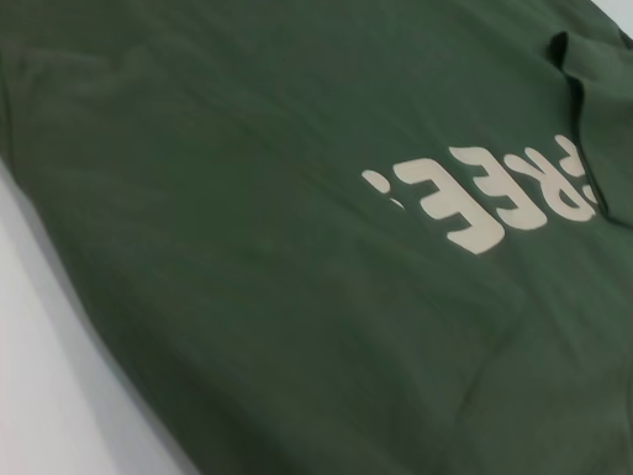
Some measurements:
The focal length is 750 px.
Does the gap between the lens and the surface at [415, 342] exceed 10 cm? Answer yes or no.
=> Yes
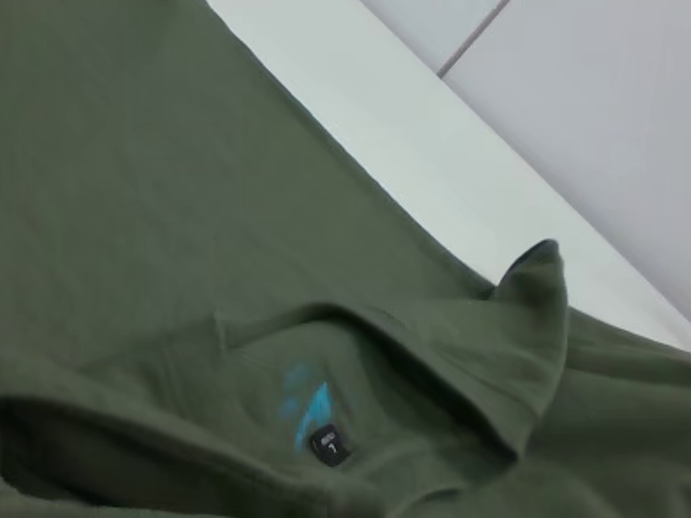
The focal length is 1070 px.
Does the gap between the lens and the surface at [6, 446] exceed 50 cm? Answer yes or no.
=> No
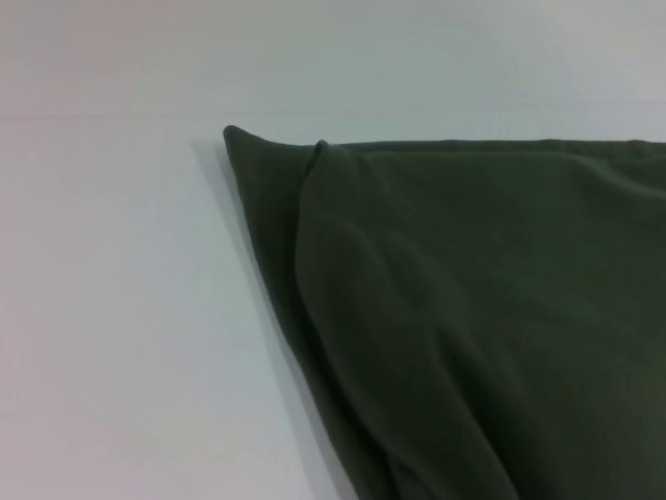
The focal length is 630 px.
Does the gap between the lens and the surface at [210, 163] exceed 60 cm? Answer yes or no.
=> No
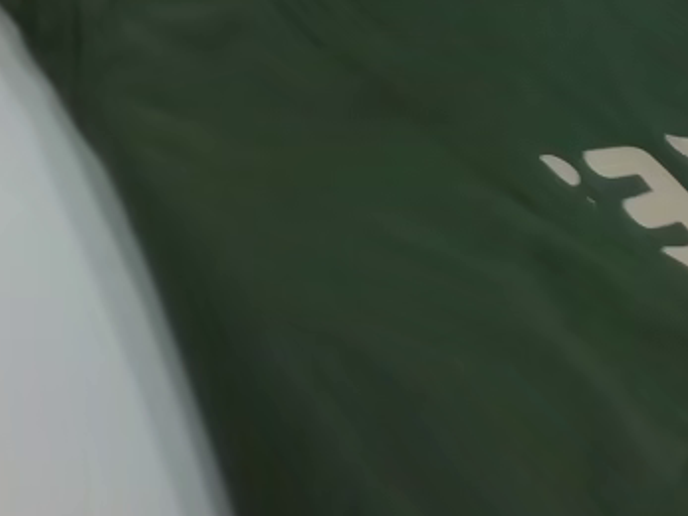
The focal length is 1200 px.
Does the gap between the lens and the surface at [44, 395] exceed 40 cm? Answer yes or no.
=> No
